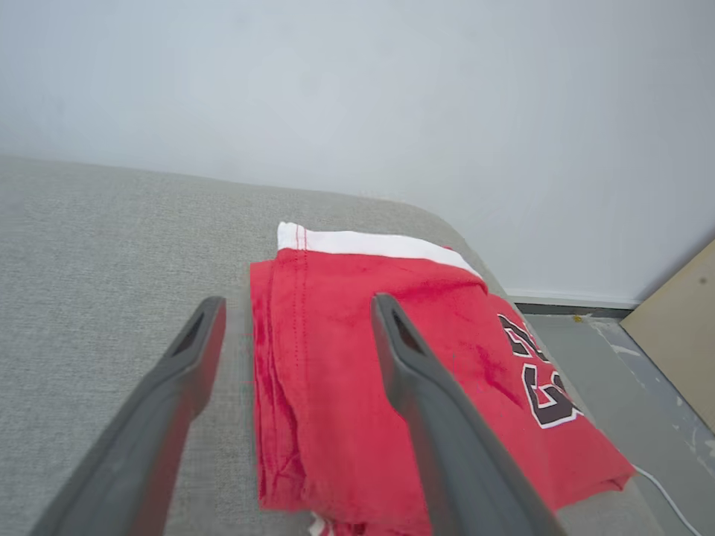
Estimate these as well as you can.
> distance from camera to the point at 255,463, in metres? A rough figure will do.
0.17 m.
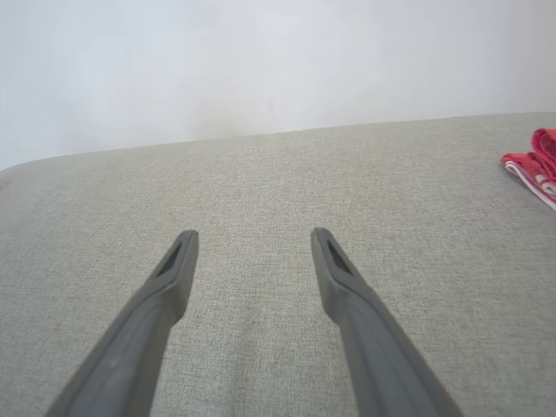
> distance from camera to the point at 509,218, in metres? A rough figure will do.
0.21 m.
